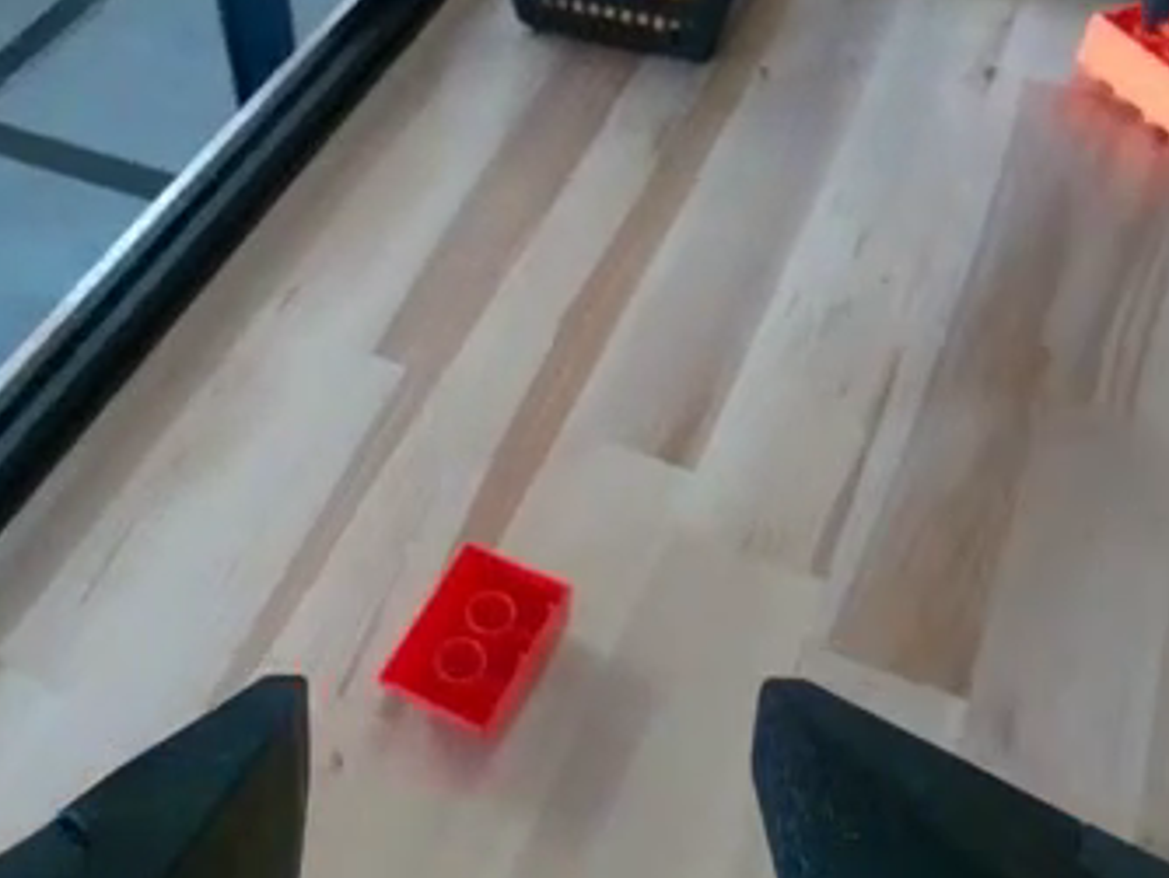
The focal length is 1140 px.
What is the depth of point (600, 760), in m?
0.293
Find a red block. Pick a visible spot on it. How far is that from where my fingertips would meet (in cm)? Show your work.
Where the fingertips would meet: pixel (553, 737), depth ≈ 11.0 cm
Red block: pixel (477, 648), depth ≈ 28.8 cm
Ahead = object depth − fingertip depth = 28.8 − 11.0 = 17.8 cm
Right of the fingertips ≈ -0.3 cm
Down from the fingertips ≈ 0.9 cm
Total distance = √(ahead² + right² + down²) = √(17.8² + (-0.3)² + 0.9²) = 17.8 cm
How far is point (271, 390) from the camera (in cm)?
37.3
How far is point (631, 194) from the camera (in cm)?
42.2
